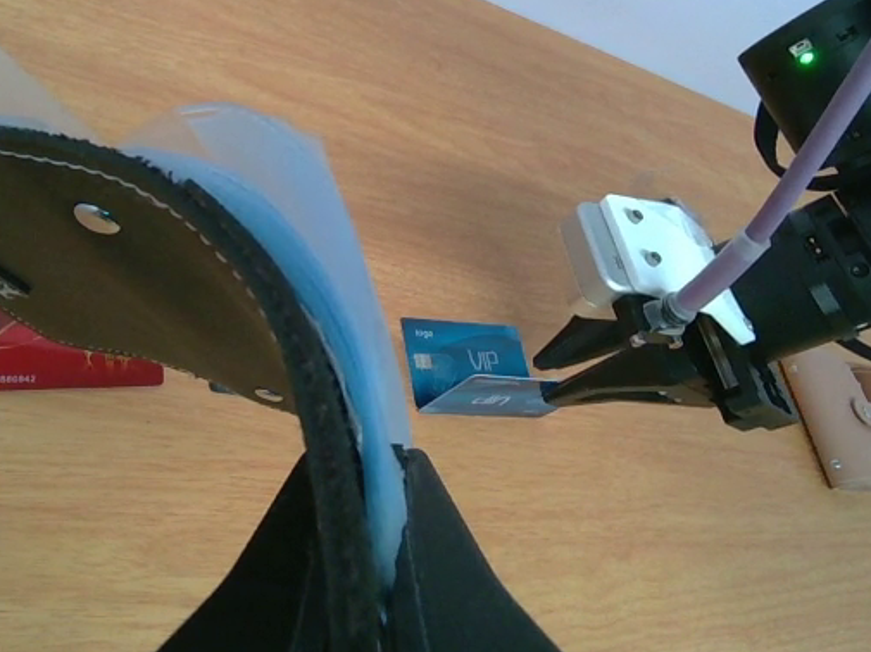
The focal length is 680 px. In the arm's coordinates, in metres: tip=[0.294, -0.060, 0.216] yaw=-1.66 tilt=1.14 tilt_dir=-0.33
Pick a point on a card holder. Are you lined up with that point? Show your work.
Card holder: at (73, 254)
Spot straight below the gripper: (99, 630)
Offset right in the picture: about -0.046 m
Offset up in the picture: about 0.037 m
Picture right, in the arm's axes = (cos(yaw), sin(yaw)) = (cos(-1.66), sin(-1.66)) = (-0.089, -0.996)
Picture up, in the arm's axes = (-sin(yaw), cos(yaw)) = (0.996, -0.089)
Move = offset right * picture right + offset up * picture up = -0.046 * (-0.089, -0.996) + 0.037 * (0.996, -0.089) = (0.041, 0.043) m
Target = tip + move = (0.294, -0.060) + (0.041, 0.043) = (0.335, -0.017) m
Distance to move = sqrt(0.041^2 + 0.043^2) = 0.059 m
Lined up (within 0.02 m)? 0.059 >= 0.02, so no
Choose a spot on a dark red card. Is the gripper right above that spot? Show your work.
Dark red card: at (45, 357)
Spot straight below the gripper: (99, 630)
Offset right in the picture: about -0.046 m
Offset up in the picture: about 0.098 m
Picture right, in the arm's axes = (cos(yaw), sin(yaw)) = (cos(-1.66), sin(-1.66)) = (-0.089, -0.996)
Picture up, in the arm's axes = (-sin(yaw), cos(yaw)) = (0.996, -0.089)
Move = offset right * picture right + offset up * picture up = -0.046 * (-0.089, -0.996) + 0.098 * (0.996, -0.089) = (0.102, 0.037) m
Target = tip + move = (0.294, -0.060) + (0.102, 0.037) = (0.396, -0.023) m
Distance to move = sqrt(0.102^2 + 0.037^2) = 0.109 m
Lined up (within 0.02 m)? 0.109 >= 0.02, so no
